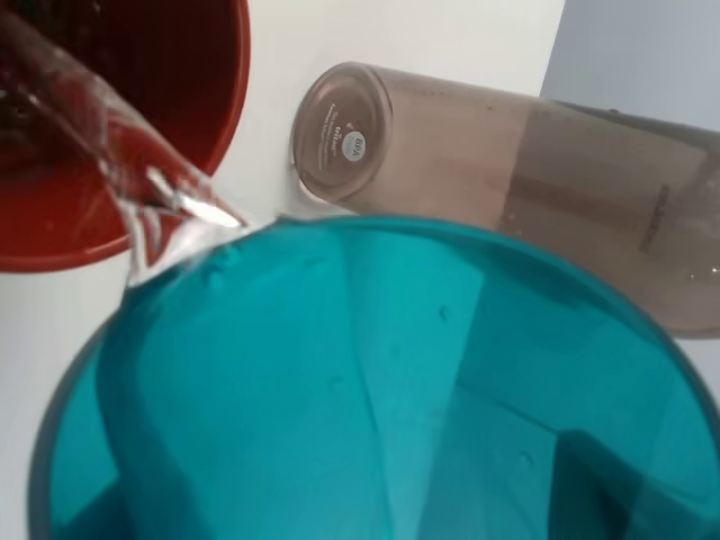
At what distance from the camera does the red cup at (194, 84) appear? Round it. The photo places the red cup at (194, 84) at a depth of 17 centimetres.
From the camera, how far is the point at (475, 120)? Round it. The photo places the point at (475, 120) at a depth of 24 centimetres.
